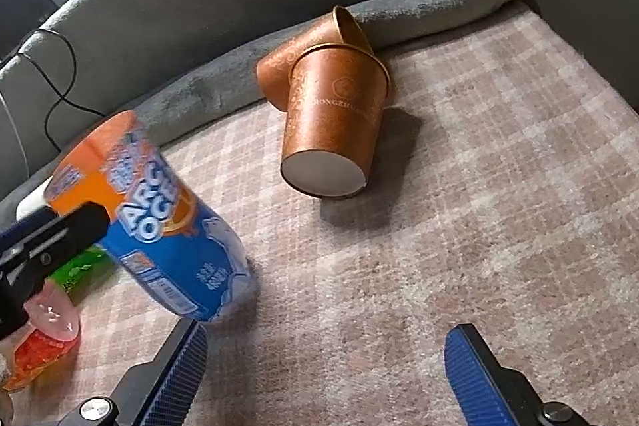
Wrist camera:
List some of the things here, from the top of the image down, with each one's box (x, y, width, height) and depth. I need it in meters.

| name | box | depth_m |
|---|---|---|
| brown paper cup | [256, 6, 116, 105] | 0.313 |
| brown paper cup | [281, 44, 109, 153] | 0.240 |

